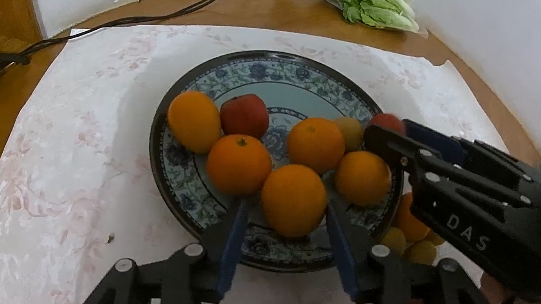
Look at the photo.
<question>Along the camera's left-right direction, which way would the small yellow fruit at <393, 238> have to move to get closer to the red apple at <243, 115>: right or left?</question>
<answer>left</answer>
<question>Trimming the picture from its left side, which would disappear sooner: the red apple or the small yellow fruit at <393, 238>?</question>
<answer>the red apple</answer>
